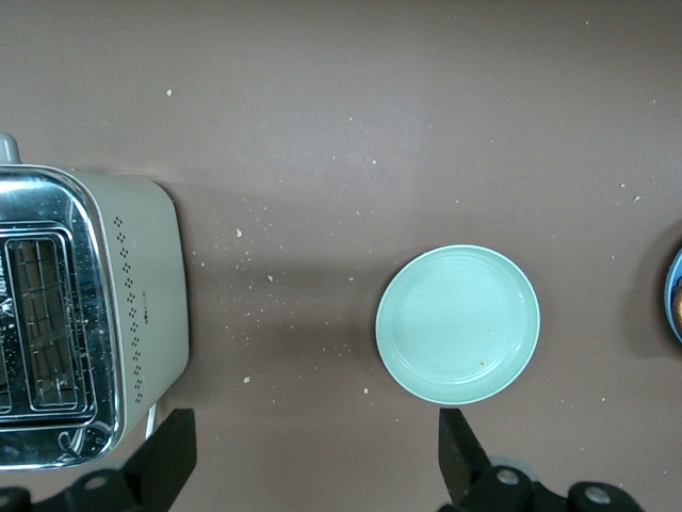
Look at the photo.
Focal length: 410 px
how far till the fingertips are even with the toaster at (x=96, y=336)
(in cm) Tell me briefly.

That'd be 15.6 cm.

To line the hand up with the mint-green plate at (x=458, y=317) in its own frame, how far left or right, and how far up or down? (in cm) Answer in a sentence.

It's 15.1 cm right and 3.8 cm down in the gripper's frame.

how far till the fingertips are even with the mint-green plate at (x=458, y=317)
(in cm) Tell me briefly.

That'd be 34.5 cm.

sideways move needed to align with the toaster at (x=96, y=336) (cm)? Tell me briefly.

Best guess: 18.5 cm left.

